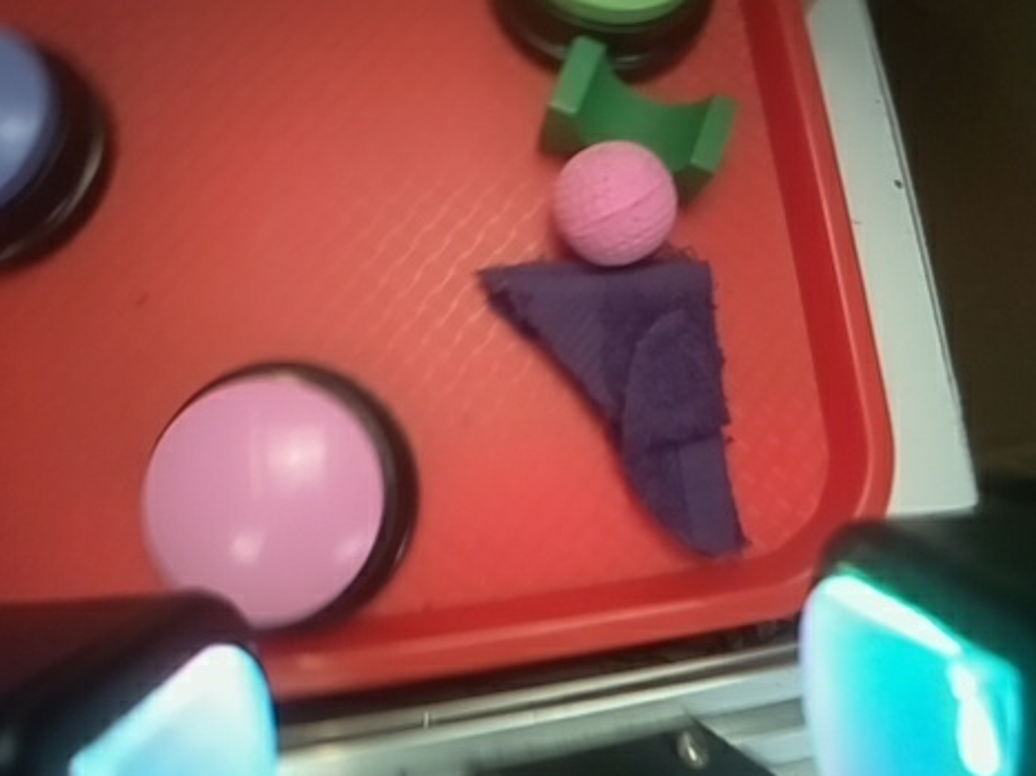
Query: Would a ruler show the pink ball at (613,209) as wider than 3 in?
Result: no
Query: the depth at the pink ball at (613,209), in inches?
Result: 9.3 in
